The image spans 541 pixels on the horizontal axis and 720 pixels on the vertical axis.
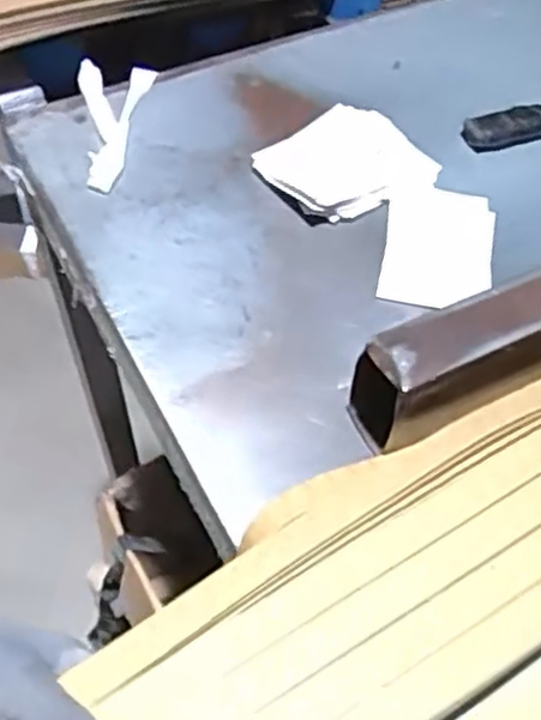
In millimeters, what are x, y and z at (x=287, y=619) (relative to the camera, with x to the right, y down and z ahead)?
(8, 120, 377)

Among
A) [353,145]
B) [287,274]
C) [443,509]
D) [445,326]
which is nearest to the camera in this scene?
[443,509]

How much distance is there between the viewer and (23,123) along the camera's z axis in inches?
25.83

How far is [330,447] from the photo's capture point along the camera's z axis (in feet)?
1.634

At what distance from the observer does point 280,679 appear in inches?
14.30

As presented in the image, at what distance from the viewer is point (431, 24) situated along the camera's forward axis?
0.765 m

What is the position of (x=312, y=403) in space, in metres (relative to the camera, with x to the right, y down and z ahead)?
(0.027, 0.027, 0.515)

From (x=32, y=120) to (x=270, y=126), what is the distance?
192 millimetres

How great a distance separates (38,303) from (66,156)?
1.035 m

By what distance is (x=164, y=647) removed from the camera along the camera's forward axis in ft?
1.219

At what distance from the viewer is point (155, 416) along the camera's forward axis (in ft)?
1.711

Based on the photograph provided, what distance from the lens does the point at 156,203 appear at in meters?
0.615

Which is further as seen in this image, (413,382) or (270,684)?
(413,382)

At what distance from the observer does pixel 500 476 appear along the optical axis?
42.0cm

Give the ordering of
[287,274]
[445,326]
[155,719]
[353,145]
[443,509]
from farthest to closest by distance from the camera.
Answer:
[353,145] → [287,274] → [445,326] → [443,509] → [155,719]

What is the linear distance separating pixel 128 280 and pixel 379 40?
356mm

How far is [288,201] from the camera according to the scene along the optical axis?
61.3cm

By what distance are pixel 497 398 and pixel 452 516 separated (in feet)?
0.272

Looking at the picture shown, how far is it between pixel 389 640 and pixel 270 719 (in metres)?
0.063

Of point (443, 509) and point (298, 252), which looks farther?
point (298, 252)

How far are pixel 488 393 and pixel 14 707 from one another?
0.284m

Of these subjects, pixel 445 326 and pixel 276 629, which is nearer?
pixel 276 629

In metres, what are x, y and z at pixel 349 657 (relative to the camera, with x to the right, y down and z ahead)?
(0.036, 0.134, 0.367)
